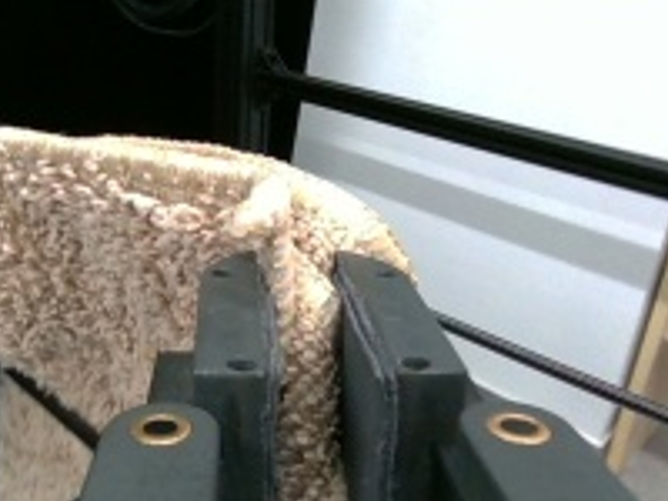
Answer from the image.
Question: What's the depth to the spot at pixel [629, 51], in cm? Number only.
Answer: 121

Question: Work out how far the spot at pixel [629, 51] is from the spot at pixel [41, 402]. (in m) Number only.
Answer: 1.22

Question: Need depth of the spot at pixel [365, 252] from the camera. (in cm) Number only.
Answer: 12

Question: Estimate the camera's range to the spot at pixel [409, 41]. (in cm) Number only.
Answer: 143

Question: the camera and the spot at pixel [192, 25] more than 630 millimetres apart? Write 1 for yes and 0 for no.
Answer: 1

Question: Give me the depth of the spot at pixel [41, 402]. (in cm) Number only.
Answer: 16

